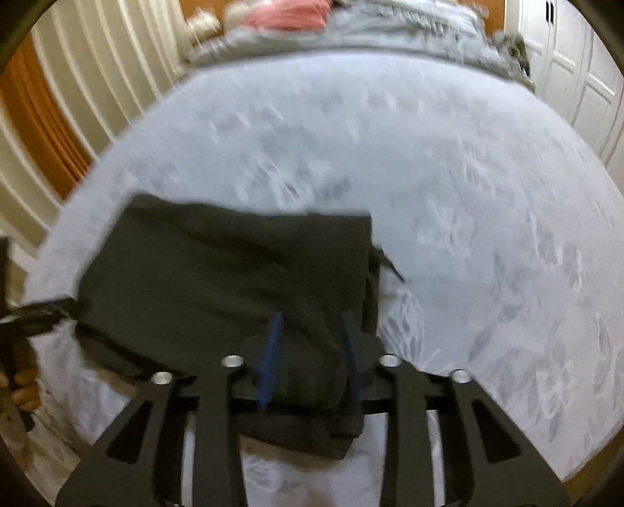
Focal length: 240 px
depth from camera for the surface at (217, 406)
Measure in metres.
0.055 metres
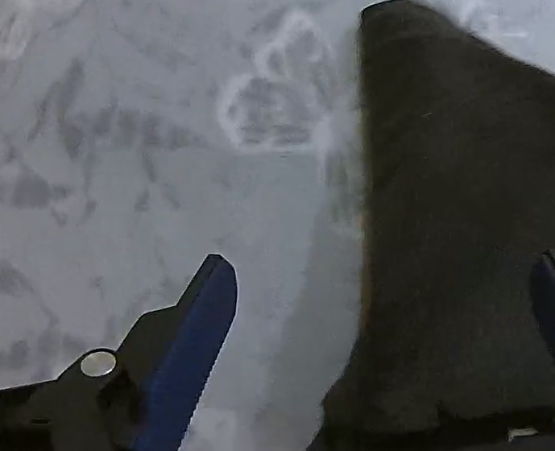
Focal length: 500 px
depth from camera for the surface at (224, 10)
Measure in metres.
0.240 metres
